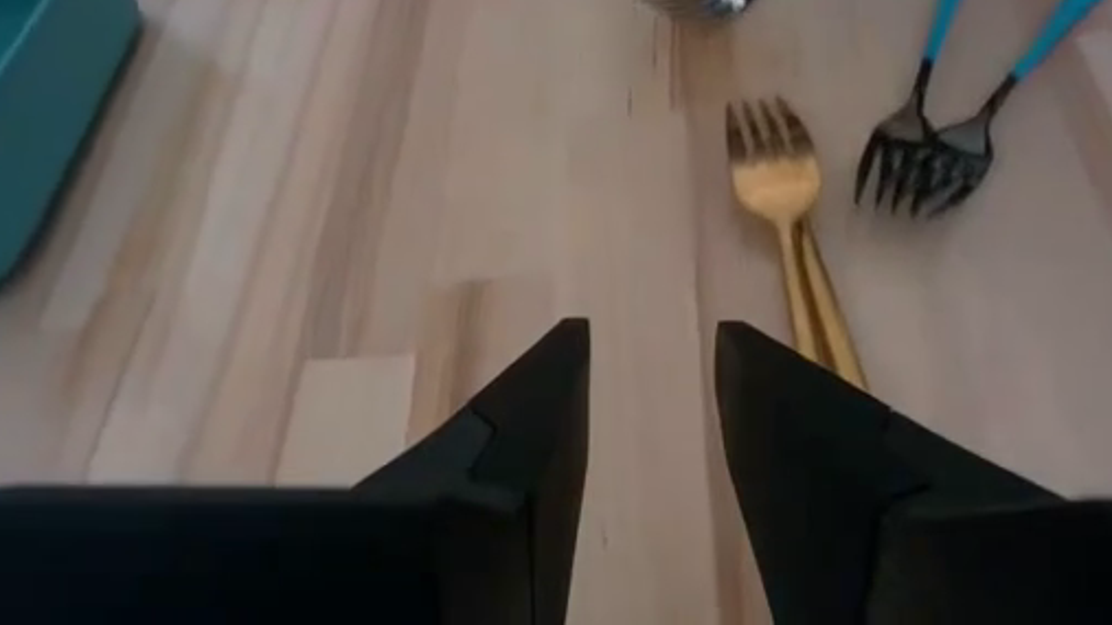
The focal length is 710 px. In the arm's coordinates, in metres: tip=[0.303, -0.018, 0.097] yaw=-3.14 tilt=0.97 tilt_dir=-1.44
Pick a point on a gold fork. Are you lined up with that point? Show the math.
Gold fork: pixel (779, 185)
Going straight down, the gripper lands at: (708, 520)
Offset right in the picture ≈ 0.031 m
Offset up in the picture ≈ 0.092 m
Picture right, in the arm's axes = (cos(yaw), sin(yaw)) = (cos(-3.14), sin(-3.14)) = (-1.000, -0.002)
Picture up, in the arm's axes = (-sin(yaw), cos(yaw)) = (0.002, -1.000)
Move = offset right * picture right + offset up * picture up = 0.031 * (-1.000, -0.002) + 0.092 * (0.002, -1.000) = (-0.031, -0.092) m
Goal = tip + move = (0.303, -0.018) + (-0.031, -0.092) = (0.272, -0.110) m
Distance to move = sqrt((-0.031)^2 + (-0.092)^2) = 0.097 m
Lined up (within 0.02 m)? 0.097 >= 0.02, so no
